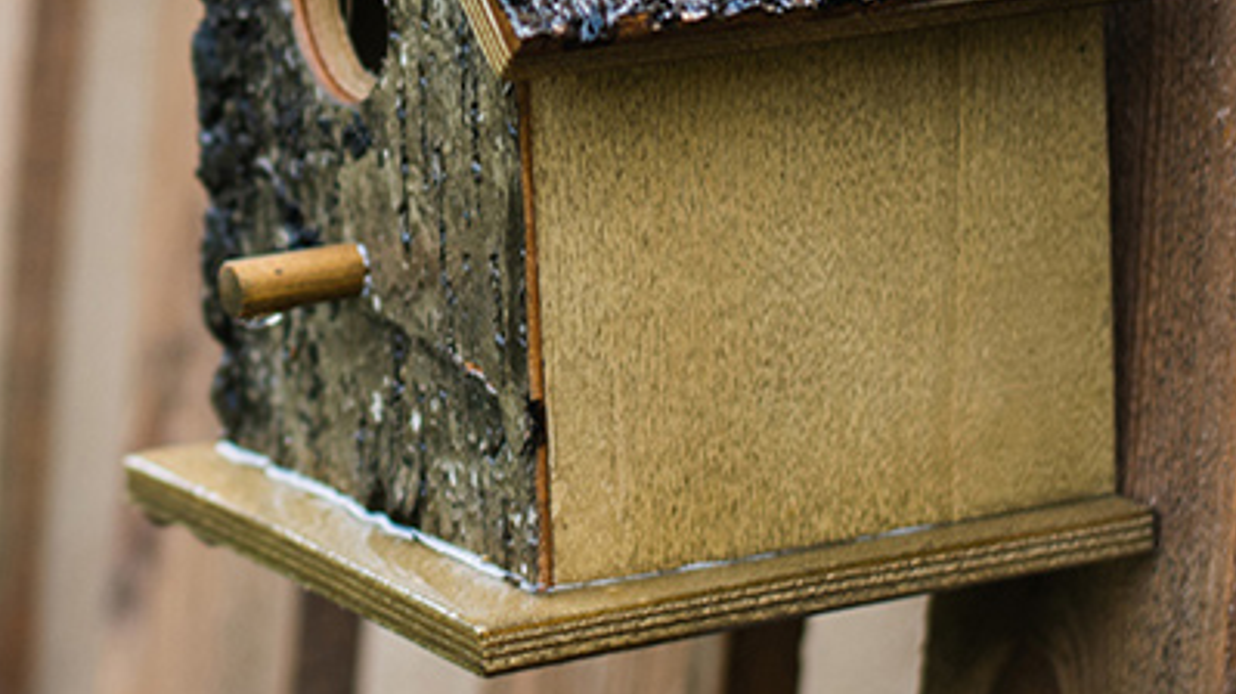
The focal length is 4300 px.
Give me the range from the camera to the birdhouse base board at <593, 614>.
Somewhere near 619 mm.
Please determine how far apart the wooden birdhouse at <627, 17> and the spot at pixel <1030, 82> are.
89 mm
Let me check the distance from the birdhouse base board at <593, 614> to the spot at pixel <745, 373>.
I'd say 44 mm.
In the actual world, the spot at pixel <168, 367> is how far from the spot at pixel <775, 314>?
Looks like 325 mm.
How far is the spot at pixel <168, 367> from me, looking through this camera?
944 mm, roughly.
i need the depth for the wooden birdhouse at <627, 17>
Approximately 595 mm.
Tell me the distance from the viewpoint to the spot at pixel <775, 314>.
Approximately 638 mm.
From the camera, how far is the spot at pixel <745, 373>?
The depth is 637 mm.
